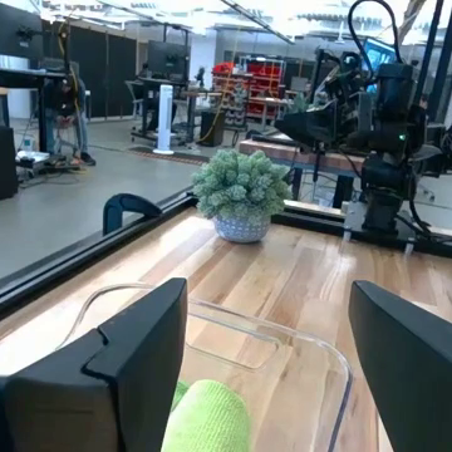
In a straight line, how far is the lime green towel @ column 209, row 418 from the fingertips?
Around 16.7 cm, I'd say.
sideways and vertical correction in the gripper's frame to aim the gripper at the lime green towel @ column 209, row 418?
The gripper should go 2.8 cm to the left and 13.5 cm down.
